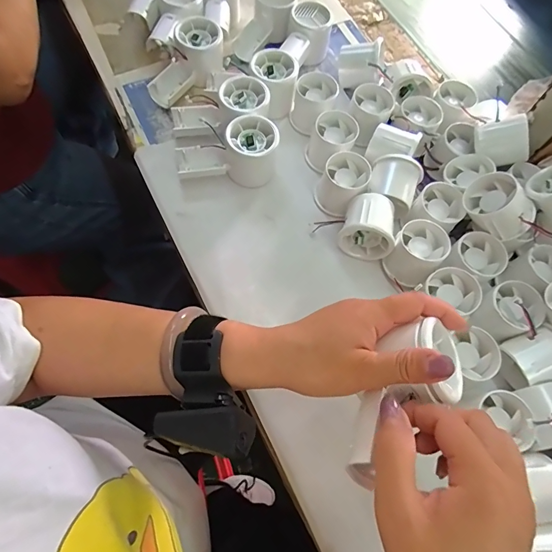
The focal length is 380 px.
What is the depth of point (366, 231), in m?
0.390
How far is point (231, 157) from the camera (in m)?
0.405
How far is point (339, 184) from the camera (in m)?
0.417
